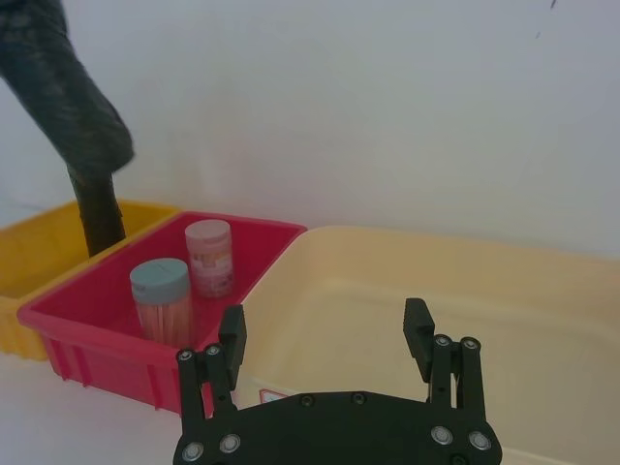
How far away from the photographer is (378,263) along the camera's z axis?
43.8 centimetres

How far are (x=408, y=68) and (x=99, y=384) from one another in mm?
422

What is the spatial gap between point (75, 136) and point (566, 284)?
451 millimetres

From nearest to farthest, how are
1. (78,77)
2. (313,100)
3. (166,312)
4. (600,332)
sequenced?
(78,77) → (166,312) → (600,332) → (313,100)

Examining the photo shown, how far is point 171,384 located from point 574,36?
44.3cm

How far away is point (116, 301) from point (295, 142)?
28.0 cm

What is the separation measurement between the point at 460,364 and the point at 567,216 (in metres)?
0.35

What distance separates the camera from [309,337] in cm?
38.1

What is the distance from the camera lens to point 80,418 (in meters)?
0.30

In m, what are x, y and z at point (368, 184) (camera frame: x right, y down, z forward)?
(0.072, -0.061, 0.481)

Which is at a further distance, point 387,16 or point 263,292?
point 387,16

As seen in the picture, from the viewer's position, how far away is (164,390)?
290 millimetres

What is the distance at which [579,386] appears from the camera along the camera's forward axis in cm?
32.1

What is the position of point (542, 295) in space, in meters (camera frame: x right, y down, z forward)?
(0.242, 0.067, 0.397)

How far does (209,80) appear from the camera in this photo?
494 mm

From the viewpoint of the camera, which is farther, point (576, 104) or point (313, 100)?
point (313, 100)

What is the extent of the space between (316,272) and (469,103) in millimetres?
247

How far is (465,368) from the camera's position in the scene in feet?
0.46

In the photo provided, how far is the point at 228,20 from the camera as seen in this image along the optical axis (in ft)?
1.48

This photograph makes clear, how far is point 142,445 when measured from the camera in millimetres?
281

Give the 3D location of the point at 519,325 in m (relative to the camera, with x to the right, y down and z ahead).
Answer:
(0.214, 0.096, 0.388)

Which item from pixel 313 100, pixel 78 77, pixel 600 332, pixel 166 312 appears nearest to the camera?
pixel 78 77
